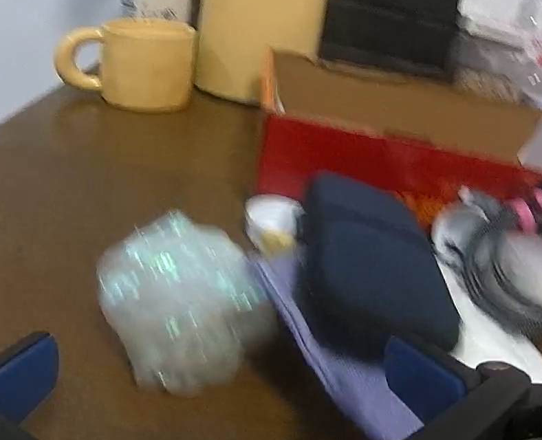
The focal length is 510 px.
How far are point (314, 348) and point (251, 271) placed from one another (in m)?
0.038

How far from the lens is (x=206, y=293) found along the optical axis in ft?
0.604

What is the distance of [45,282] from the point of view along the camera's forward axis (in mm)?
243

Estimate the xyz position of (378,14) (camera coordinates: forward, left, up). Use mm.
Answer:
(640, -148, 272)

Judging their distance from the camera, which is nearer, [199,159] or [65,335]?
[65,335]

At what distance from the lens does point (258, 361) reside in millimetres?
227

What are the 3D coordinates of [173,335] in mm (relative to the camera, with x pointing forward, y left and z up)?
(178, 34, -42)

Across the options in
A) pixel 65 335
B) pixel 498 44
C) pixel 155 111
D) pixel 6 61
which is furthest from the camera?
pixel 6 61

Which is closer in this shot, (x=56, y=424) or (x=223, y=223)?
(x=56, y=424)

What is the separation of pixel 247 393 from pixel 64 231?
5.95 inches

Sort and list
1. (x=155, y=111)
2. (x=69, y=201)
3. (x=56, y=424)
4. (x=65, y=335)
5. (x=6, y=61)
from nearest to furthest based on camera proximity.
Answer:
(x=56, y=424), (x=65, y=335), (x=69, y=201), (x=155, y=111), (x=6, y=61)

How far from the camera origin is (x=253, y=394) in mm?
210

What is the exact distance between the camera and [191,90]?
52.4cm

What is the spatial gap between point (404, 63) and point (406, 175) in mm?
404

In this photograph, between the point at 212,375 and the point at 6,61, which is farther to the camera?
the point at 6,61

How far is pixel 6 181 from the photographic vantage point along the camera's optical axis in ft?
1.061

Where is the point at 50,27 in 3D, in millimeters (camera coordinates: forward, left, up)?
(773, 370, 330)

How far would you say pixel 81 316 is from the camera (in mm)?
229

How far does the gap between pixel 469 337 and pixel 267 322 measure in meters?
0.108

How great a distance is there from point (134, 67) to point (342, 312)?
0.364 meters

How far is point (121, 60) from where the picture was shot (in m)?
0.464

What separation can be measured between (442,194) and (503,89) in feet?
1.415

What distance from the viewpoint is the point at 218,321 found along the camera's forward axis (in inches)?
7.22
